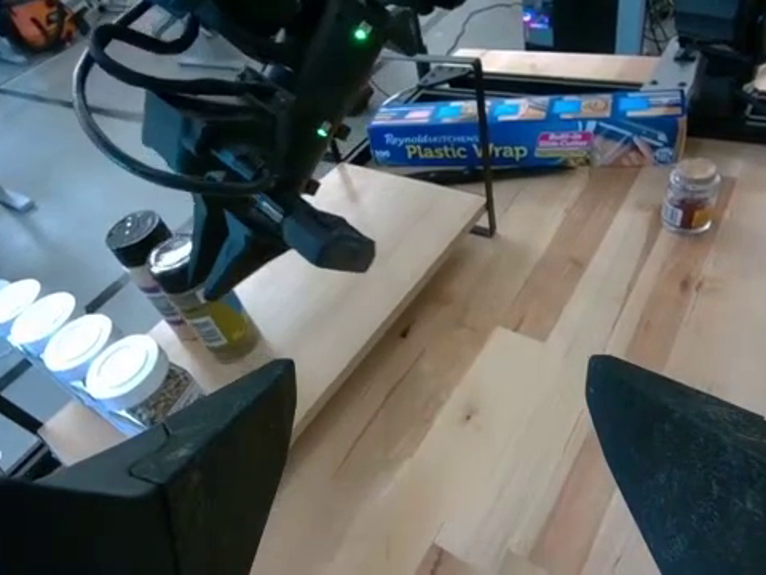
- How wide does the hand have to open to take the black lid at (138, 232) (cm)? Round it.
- 4 cm.
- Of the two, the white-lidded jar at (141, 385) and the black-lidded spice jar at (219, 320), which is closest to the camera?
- The white-lidded jar.
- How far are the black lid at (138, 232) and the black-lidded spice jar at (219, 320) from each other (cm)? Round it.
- 9 cm.
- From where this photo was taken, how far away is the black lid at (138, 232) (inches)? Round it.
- 15 in.
